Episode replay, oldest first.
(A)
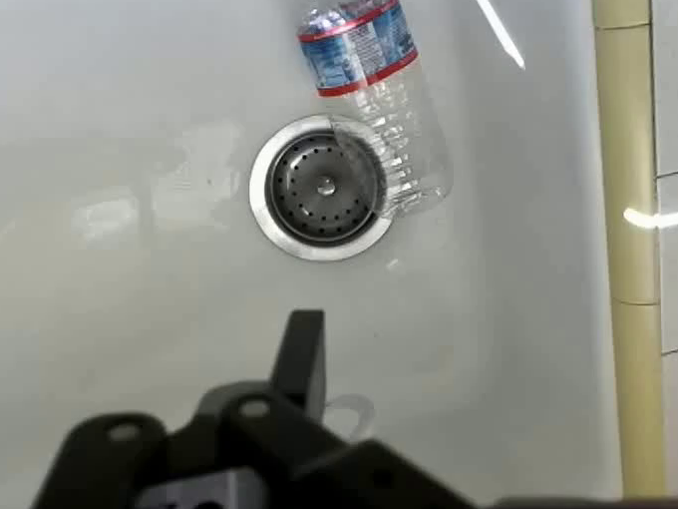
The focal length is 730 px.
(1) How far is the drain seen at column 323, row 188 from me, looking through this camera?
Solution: 496 millimetres
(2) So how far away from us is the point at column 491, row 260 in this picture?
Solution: 506 millimetres
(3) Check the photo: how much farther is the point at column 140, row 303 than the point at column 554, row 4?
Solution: 121 millimetres
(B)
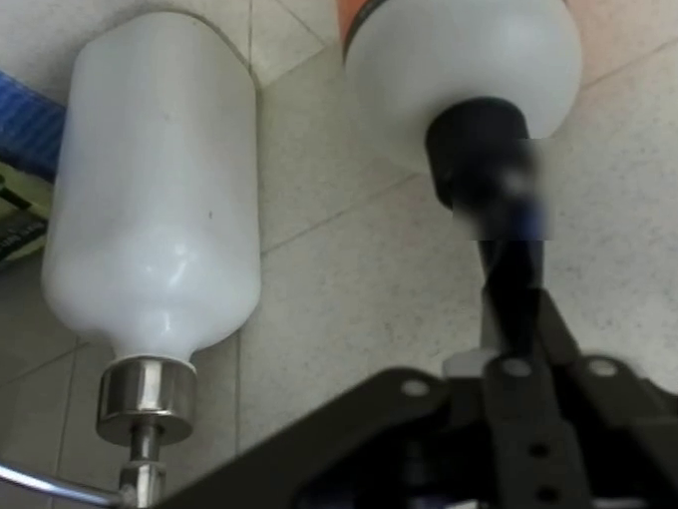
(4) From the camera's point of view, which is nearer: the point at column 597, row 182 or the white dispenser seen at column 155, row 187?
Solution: The point at column 597, row 182
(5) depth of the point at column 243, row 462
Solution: 101 millimetres
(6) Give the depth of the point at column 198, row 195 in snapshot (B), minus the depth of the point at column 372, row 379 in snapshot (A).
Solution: -299 millimetres
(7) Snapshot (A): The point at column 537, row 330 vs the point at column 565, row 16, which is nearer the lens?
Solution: The point at column 565, row 16
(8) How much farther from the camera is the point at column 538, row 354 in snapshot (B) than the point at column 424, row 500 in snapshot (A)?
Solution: 47 millimetres
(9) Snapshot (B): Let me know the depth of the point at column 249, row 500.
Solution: 94 millimetres
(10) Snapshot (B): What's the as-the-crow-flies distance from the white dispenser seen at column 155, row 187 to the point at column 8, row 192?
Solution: 139 millimetres
